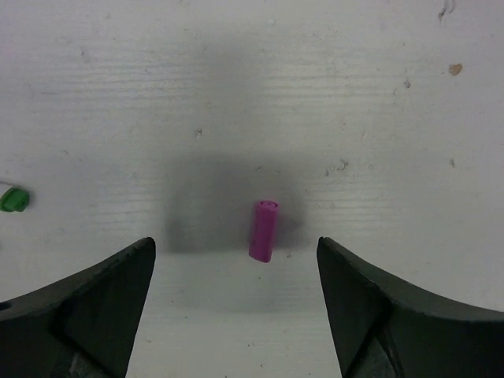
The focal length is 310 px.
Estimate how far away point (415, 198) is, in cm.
16.6
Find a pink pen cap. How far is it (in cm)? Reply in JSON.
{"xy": [264, 230], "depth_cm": 15.9}
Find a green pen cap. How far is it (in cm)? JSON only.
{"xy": [13, 198], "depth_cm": 14.7}
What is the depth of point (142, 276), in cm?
12.8
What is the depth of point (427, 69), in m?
0.15
